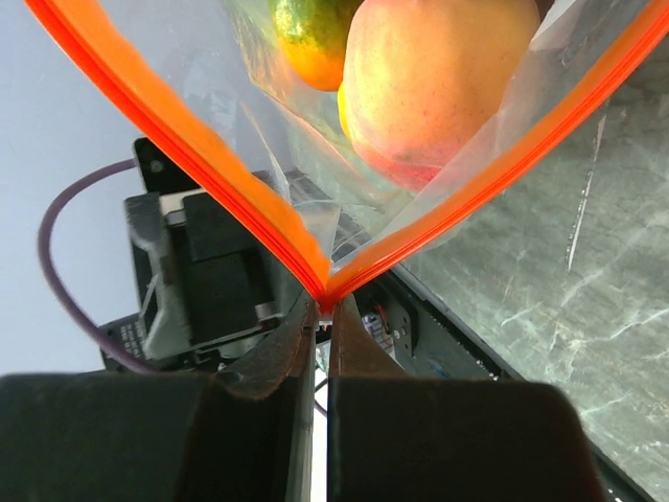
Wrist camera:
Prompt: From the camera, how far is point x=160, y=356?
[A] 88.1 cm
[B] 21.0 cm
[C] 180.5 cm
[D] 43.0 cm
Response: [B]

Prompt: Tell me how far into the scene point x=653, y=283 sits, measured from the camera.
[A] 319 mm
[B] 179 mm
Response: [B]

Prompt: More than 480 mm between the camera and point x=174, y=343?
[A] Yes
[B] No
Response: [B]

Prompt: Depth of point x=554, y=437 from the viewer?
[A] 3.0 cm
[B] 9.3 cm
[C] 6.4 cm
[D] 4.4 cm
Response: [A]

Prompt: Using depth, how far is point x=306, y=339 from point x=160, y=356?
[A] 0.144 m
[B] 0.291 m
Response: [A]

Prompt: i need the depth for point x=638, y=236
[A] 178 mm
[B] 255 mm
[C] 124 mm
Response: [A]

